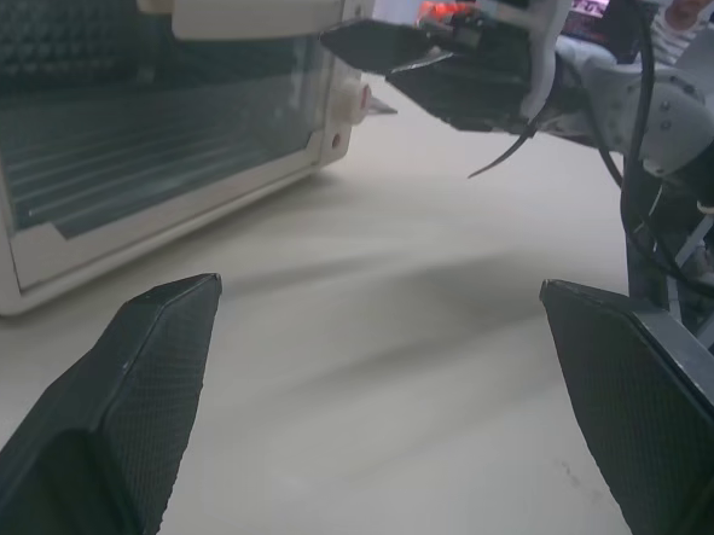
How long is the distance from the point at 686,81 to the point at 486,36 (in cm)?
12.5

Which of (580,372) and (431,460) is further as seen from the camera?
(431,460)

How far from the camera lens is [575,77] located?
11.34 inches

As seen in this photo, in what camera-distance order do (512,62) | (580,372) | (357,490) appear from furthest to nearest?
(512,62), (357,490), (580,372)

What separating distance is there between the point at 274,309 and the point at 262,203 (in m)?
0.11

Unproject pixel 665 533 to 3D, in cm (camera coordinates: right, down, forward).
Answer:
(4.2, 3.6, 6.5)

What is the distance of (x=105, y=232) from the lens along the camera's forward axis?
0.819ft

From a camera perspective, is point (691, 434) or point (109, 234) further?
point (109, 234)

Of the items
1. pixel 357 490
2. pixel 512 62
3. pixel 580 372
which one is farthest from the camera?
pixel 512 62

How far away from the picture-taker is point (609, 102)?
0.29m

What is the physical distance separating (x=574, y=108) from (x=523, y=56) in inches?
2.07

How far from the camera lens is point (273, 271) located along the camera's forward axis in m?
0.30

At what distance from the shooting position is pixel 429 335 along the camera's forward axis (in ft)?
0.91

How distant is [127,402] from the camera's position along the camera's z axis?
0.06 metres

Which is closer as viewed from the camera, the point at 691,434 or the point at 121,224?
the point at 691,434

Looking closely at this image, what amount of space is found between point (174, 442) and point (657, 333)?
7.6cm

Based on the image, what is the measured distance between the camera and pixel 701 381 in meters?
0.06

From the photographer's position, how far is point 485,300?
0.31 metres

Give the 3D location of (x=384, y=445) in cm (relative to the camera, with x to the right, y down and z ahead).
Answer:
(1.2, 8.0, 21.4)

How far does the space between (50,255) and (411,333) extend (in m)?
0.19

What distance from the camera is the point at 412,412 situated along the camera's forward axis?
0.761ft

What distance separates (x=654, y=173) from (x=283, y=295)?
0.825 ft

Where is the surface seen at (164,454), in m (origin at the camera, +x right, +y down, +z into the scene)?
(-0.030, 0.029, 0.072)
